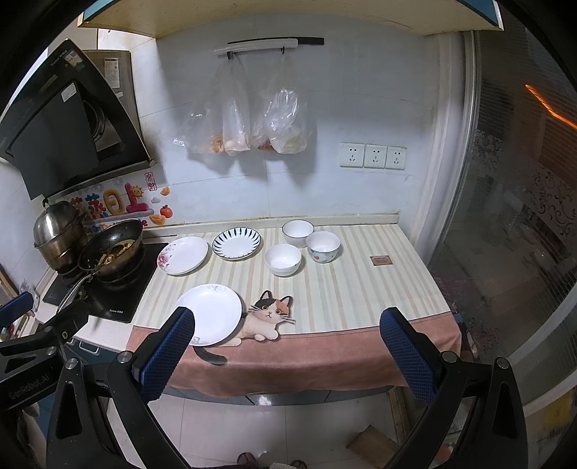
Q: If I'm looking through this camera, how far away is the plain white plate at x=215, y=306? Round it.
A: 59 centimetres.
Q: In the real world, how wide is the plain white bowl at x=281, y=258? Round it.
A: 12 centimetres.
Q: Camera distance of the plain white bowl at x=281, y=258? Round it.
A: 73 centimetres.
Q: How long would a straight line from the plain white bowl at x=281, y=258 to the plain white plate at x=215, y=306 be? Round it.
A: 27 centimetres.
